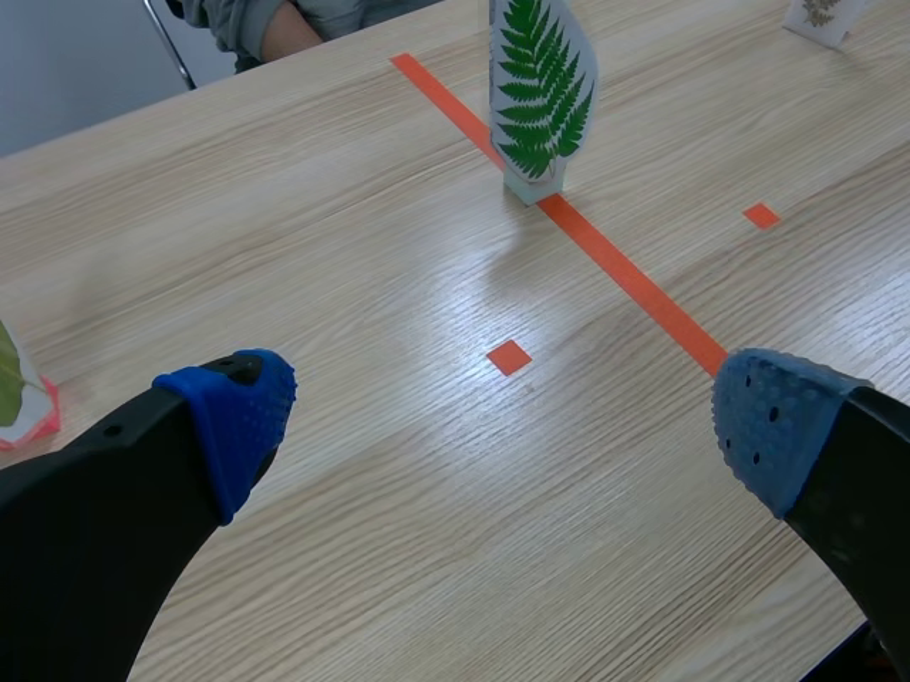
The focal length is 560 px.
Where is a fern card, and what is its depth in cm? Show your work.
Location: (545, 78)
Edge pixels: (491, 102), (595, 102)
Span in pixels = 595 − 491 = 104 px
Physical span ≈ 6.5 cm
Depth = focal length × physical span ÷ span in pixels = 560 × 6.5 ÷ 104 = 35.0 cm
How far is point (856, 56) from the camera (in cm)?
48.5
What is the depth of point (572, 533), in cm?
28.7
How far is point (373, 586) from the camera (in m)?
0.278
